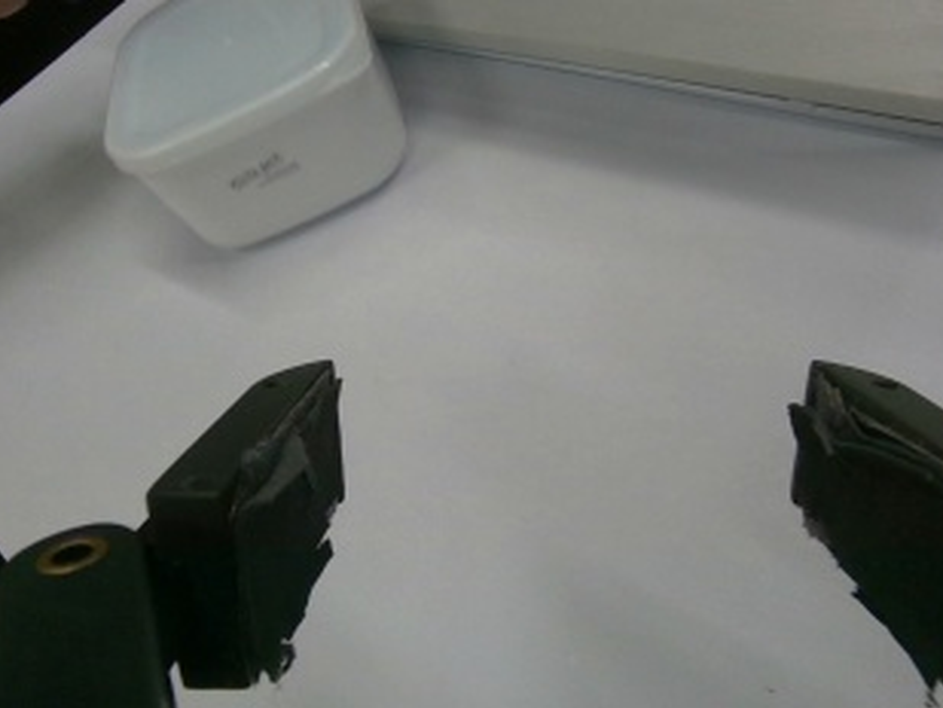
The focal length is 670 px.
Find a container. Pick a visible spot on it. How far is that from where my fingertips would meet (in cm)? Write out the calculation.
Where the fingertips would meet: pixel (564, 404), depth ~ 11.2 cm
Container: pixel (254, 117), depth ~ 25.9 cm
Forward = object depth - fingertip depth = 25.9 - 11.2 = 14.7 cm
Right of the fingertips ~ -11.0 cm
Down from the fingertips ~ -10.4 cm
Straight-line distance = sqrt(forward**2 + right**2 + down**2) = sqrt(14.7**2 + (-11.0)**2 + (-10.4)**2) = 21.1 cm
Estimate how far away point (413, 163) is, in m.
0.296
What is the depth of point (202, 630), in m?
0.069
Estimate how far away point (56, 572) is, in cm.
6.3
